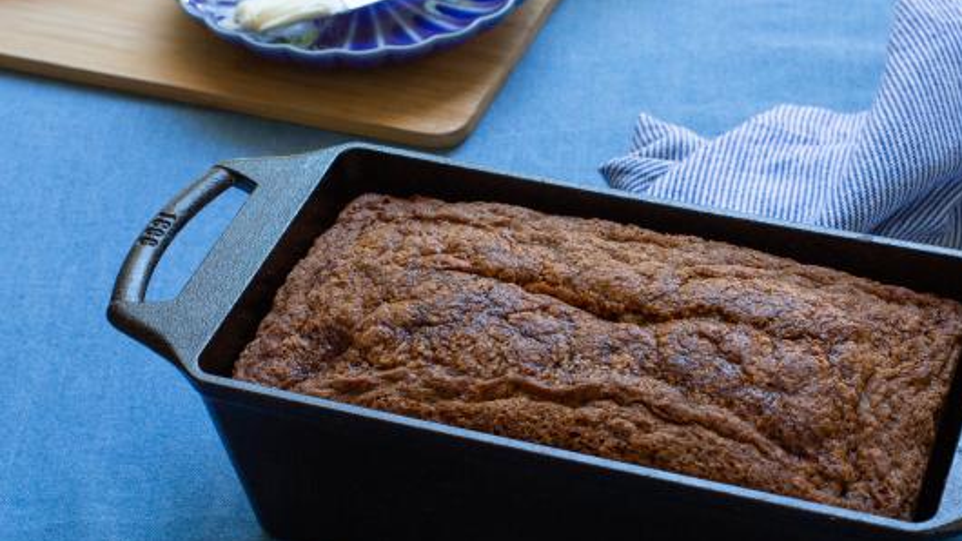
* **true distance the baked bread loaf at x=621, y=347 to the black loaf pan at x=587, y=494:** 0.056 m
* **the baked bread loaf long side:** 0.205 m
